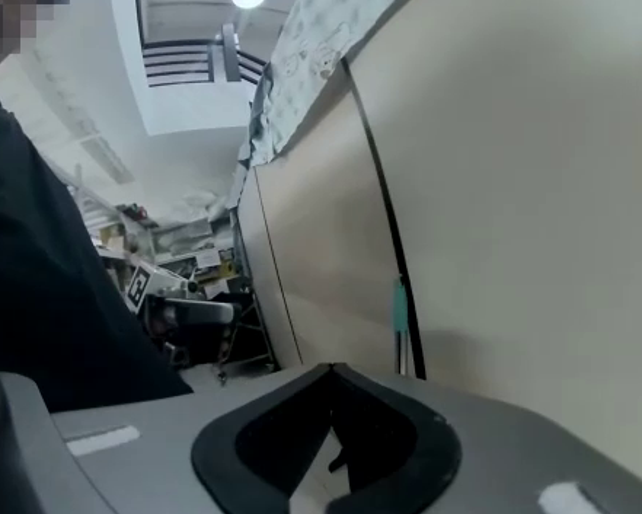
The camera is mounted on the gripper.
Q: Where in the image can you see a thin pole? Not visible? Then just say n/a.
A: (392, 204)
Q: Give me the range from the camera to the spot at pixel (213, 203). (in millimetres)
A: About 2606 millimetres.
